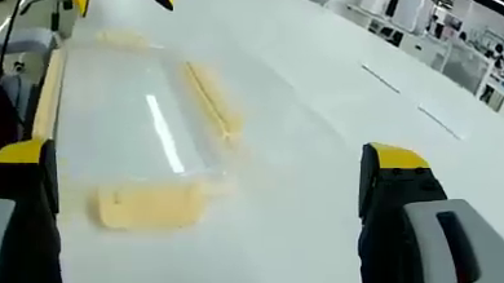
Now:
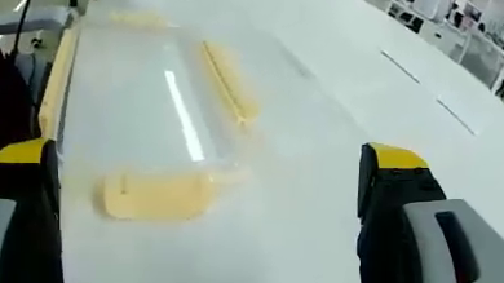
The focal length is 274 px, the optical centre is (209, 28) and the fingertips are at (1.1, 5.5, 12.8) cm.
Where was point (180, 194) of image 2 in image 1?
[172, 204]
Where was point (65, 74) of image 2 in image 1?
[55, 93]
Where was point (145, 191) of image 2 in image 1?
[138, 201]
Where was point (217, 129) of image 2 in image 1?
[203, 144]
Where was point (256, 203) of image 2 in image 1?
[246, 212]
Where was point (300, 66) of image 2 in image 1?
[282, 82]
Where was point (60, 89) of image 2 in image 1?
[51, 107]
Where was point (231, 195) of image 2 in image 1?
[221, 206]
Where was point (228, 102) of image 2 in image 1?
[213, 117]
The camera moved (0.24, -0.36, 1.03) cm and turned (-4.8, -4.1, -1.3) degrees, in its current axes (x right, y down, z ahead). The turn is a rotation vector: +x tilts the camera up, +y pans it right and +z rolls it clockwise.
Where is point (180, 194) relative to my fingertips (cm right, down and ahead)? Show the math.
Match in image 1: (172, 204)
Lens distortion: too large to triangulate
Depth by eye: about 14.0 cm
Right of the camera: about -1.7 cm
Down from the camera: about 9.9 cm
From the fingertips = (right, down, depth) - fingertips = (-1.7, 9.9, 14.0) - (1.1, 5.5, 12.8) = (-2.8, 4.4, 1.2) cm
Would the fingertips close on that exact spot? no
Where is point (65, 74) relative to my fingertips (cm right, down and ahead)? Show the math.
Match in image 1: (55, 93)
Lens distortion: too large to triangulate
Depth by eye: about 19.4 cm
Right of the camera: about -11.5 cm
Down from the camera: about 3.7 cm
From the fingertips = (right, down, depth) - fingertips = (-11.5, 3.7, 19.4) - (1.1, 5.5, 12.8) = (-12.6, -1.8, 6.6) cm
Would the fingertips close on that exact spot? no
